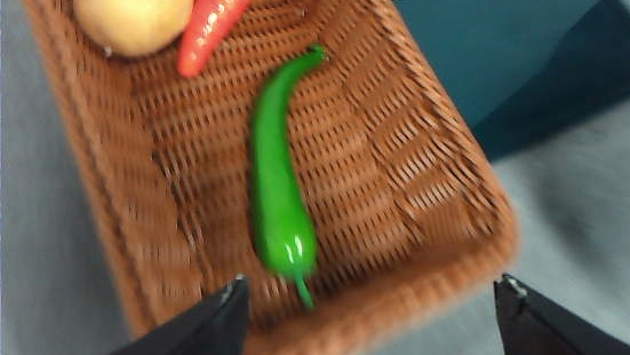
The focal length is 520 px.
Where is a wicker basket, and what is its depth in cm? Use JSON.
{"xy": [407, 202], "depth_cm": 32.1}
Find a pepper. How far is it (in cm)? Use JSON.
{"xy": [286, 242], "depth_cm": 27.1}
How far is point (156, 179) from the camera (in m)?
0.291
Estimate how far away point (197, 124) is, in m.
0.323
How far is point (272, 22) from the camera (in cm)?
36.5
